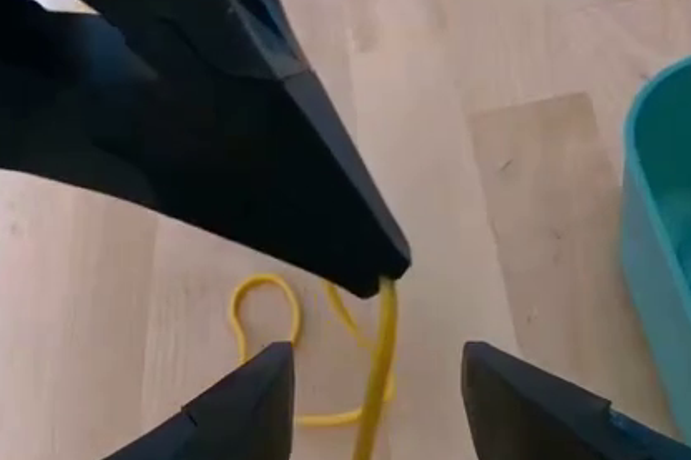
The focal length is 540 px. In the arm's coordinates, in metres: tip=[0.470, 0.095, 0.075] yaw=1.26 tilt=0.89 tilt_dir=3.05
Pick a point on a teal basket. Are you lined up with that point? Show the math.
Teal basket: pixel (683, 138)
Going straight down, the gripper lands at: (427, 449)
Error right in the picture ≈ 0.087 m
Error up in the picture ≈ 0.076 m
Picture right, in the arm's axes = (cos(yaw), sin(yaw)) = (cos(1.26), sin(1.26)) = (0.306, 0.952)
Picture up, in the arm's axes = (-sin(yaw), cos(yaw)) = (-0.952, 0.306)
Move = error right × picture right + error up × picture up = 0.087 × (0.306, 0.952) + 0.076 × (-0.952, 0.306) = (-0.046, 0.106) m
Target = tip + move = (0.470, 0.095) + (-0.046, 0.106) = (0.424, 0.201) m
Length of the move = √((-0.046)² + 0.106²) = 0.116 m
Lined up (within 0.02 m)? 0.116 ≥ 0.02, so no
